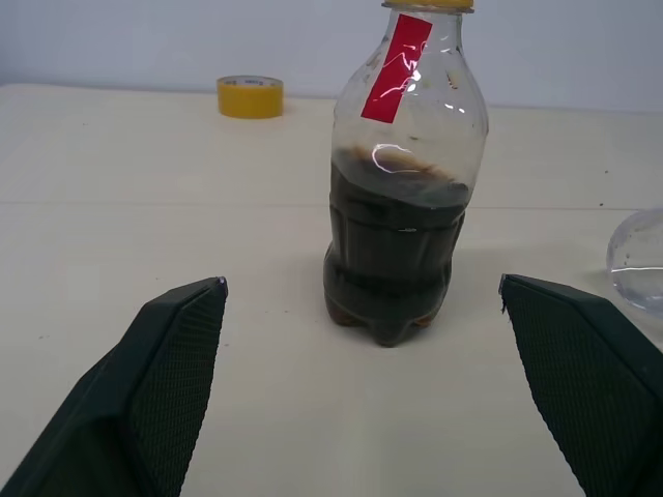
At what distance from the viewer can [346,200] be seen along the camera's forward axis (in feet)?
0.583

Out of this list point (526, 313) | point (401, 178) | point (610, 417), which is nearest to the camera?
point (610, 417)

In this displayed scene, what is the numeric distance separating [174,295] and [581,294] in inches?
3.25

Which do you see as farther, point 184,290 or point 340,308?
point 340,308

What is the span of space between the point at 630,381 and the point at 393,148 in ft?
0.390

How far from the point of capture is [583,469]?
7.2 cm

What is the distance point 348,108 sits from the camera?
0.550 ft

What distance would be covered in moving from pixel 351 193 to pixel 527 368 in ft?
0.339

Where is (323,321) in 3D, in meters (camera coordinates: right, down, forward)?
(-0.004, 0.040, 0.229)

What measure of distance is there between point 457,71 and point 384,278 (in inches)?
3.60

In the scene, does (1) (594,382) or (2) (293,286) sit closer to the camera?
(1) (594,382)

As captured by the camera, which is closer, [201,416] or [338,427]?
[201,416]

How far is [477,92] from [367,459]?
0.502ft

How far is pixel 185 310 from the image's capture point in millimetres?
77

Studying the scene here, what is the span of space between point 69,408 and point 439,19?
162 mm

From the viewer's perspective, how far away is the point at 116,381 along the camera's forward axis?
2.37 inches

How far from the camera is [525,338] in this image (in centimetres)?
9.2

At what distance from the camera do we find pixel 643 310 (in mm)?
233

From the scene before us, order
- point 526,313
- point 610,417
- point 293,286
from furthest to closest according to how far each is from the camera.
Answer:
point 293,286 → point 526,313 → point 610,417

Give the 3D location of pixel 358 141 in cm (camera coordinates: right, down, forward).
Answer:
(1.1, -4.4, 16.5)

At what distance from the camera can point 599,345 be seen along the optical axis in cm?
6.8

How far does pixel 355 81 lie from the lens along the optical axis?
16.8 centimetres

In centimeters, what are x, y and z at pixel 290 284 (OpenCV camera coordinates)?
(-2.5, 2.1, 25.3)
